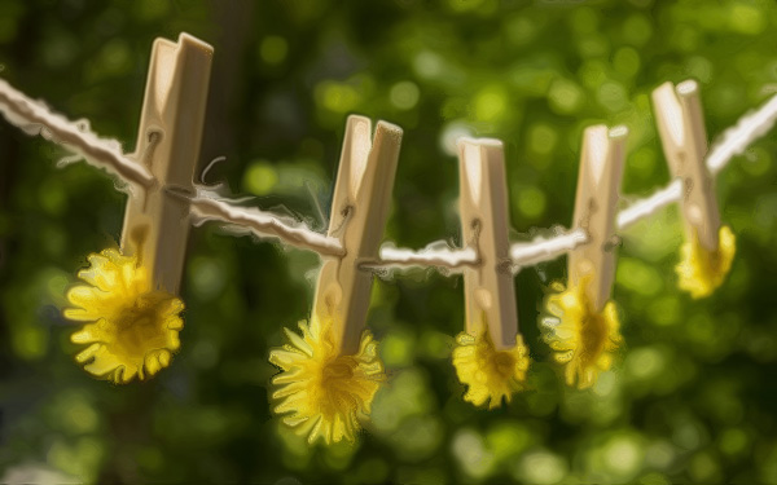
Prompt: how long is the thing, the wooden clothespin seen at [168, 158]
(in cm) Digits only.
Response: 6.8

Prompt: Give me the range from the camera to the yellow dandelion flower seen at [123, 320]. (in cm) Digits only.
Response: 27.8

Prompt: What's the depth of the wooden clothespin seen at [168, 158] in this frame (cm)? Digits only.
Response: 28.4

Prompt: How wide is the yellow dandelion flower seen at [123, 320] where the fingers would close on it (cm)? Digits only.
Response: 3.5

